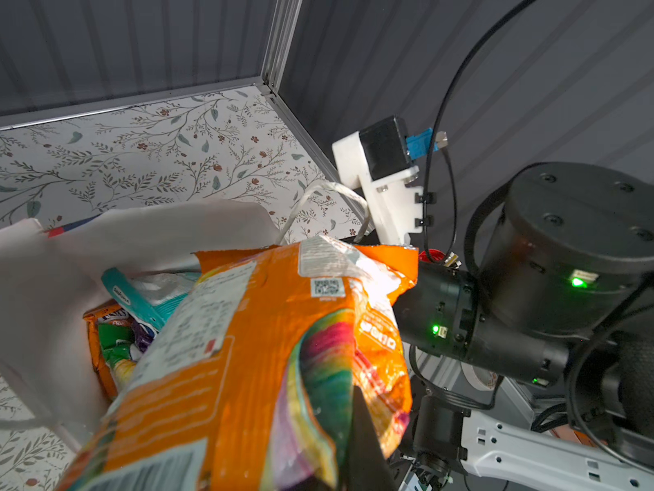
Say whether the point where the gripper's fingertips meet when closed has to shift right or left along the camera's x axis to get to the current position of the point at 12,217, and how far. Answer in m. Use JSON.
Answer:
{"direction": "left", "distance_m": 0.436}

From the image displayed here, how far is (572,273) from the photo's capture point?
10.4 cm

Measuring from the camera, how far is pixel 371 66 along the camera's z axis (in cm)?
55.3

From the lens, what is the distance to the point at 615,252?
96 millimetres

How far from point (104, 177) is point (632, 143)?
0.776 meters

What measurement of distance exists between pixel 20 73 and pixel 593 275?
70.5 centimetres

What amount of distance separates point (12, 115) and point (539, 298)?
705mm

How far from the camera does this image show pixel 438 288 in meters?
0.171

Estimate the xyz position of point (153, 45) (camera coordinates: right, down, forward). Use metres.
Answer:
(-0.322, -0.347, 0.521)

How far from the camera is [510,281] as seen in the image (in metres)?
0.128

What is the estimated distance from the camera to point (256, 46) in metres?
0.666

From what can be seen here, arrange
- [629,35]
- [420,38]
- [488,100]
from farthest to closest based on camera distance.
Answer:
[420,38] → [488,100] → [629,35]

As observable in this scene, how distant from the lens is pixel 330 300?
0.291 ft

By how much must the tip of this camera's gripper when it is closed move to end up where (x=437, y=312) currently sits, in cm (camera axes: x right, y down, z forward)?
(6.7, -1.2, 7.6)

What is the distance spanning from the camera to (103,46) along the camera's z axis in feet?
1.554

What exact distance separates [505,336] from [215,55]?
0.726m

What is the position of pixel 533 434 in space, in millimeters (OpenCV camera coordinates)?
(246, 210, 318)

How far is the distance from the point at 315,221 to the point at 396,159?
43.8cm

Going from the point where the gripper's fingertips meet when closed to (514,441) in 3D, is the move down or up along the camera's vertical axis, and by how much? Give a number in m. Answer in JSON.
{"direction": "down", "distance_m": 0.166}

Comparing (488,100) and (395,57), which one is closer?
(488,100)

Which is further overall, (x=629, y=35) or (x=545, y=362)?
(x=629, y=35)

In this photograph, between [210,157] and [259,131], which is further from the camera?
[259,131]

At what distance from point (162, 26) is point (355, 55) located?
1.185 ft

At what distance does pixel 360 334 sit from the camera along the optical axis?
0.088 meters

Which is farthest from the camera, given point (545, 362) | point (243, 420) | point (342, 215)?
point (342, 215)

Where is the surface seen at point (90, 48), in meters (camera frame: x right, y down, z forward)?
(-0.387, -0.303, 0.465)

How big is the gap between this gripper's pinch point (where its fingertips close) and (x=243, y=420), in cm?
4.1
